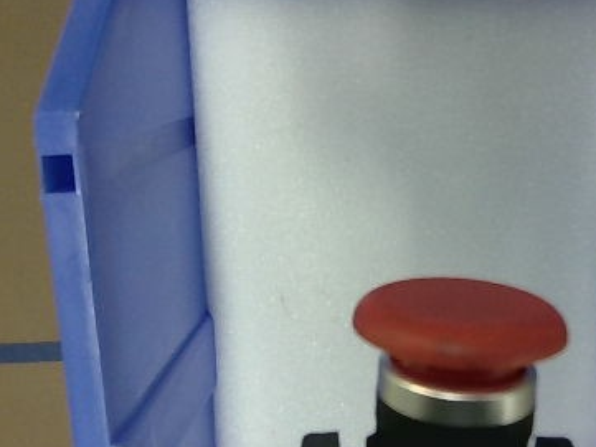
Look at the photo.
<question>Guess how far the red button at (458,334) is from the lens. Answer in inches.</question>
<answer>The camera is 5 in from the red button at (458,334).</answer>
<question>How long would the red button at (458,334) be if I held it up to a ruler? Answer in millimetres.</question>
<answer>I'd say 41 mm.</answer>
